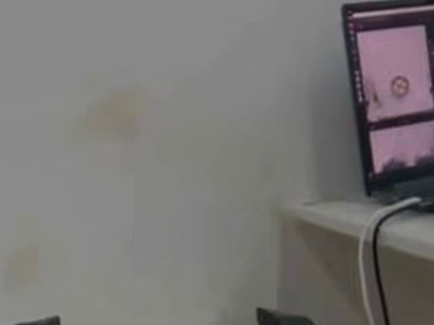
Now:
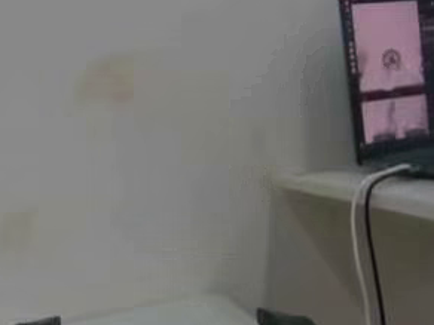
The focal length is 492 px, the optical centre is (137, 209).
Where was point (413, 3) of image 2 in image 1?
[421, 28]
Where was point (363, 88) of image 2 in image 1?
[371, 116]
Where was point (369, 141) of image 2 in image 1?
[378, 171]
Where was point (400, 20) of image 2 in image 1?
[408, 45]
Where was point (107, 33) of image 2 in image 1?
[111, 68]
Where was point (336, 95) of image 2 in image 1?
[344, 123]
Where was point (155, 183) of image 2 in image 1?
[162, 216]
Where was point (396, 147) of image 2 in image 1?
[406, 176]
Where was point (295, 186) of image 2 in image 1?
[304, 216]
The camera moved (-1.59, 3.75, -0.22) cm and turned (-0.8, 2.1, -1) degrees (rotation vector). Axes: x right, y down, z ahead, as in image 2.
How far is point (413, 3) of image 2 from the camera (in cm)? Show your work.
In image 1: (421, 28)
Lens distortion: small
With the camera's turn undone = (421, 28) rotated by (0.8, -2.1, 1) degrees = (402, 29)
Disparity in y = 29 - 3 = 26 px
Pixels from centre = 29 - 209 = -180 px
Depth = (focal length × move down - pixels from centre × move ahead) / disparity = (492 × 3.75 - (-180) × (-0.22)) / 26 = (1845 - 39.6) / 26 = 1805.4 / 26 = 69.4 cm
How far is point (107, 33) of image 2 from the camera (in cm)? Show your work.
In image 1: (111, 68)
Lens distortion: small
With the camera's turn undone = (111, 68) rotated by (0.8, -2.1, 1) degrees = (95, 60)
Disparity in y = 60 - 33 = 27 px
Pixels from centre = 60 - 209 = -149 px
Depth = (focal length × move down - pixels from centre × move ahead) / disparity = (492 × 3.75 - (-149) × (-0.22)) / 27 = (1845 - 32.78) / 27 = 1812.22 / 27 = 67.1 cm
